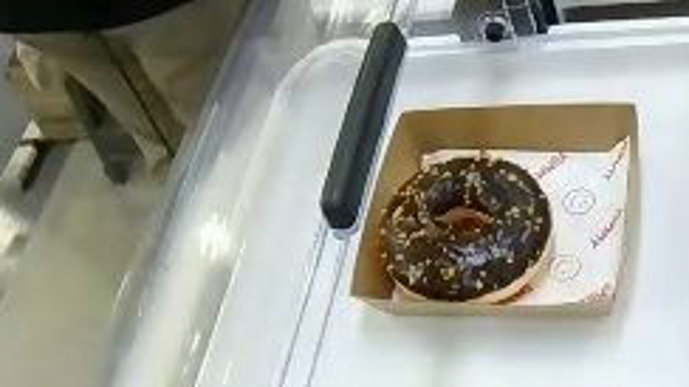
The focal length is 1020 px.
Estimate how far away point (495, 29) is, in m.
0.62
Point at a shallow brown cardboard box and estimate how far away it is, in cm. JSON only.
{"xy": [566, 122], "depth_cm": 58.7}
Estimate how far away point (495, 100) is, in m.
0.62
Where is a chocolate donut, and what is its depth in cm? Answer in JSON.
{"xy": [467, 227], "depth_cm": 54.6}
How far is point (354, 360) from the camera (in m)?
0.53
